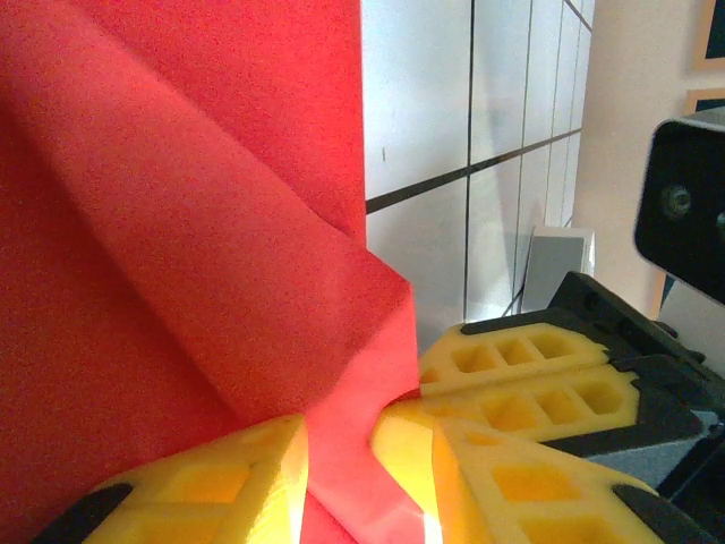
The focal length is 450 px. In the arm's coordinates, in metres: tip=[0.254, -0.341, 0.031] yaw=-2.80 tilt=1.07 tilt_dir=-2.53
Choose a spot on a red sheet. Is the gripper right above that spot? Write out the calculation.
Red sheet: pixel (185, 306)
Going straight down, the gripper lands at: (322, 423)
Offset right in the picture ~ -0.026 m
Offset up in the picture ~ 0.032 m
Picture right, in the arm's axes = (cos(yaw), sin(yaw)) = (cos(-2.80), sin(-2.80)) = (-0.942, -0.335)
Picture up, in the arm's axes = (-sin(yaw), cos(yaw)) = (0.335, -0.942)
Move = offset right * picture right + offset up * picture up = -0.026 * (-0.942, -0.335) + 0.032 * (0.335, -0.942) = (0.035, -0.021) m
Goal = tip + move = (0.254, -0.341) + (0.035, -0.021) = (0.289, -0.362) m
Length of the move = sqrt(0.035**2 + (-0.021)**2) = 0.041 m
Lined up (within 0.02 m)? 0.041 >= 0.02, so no
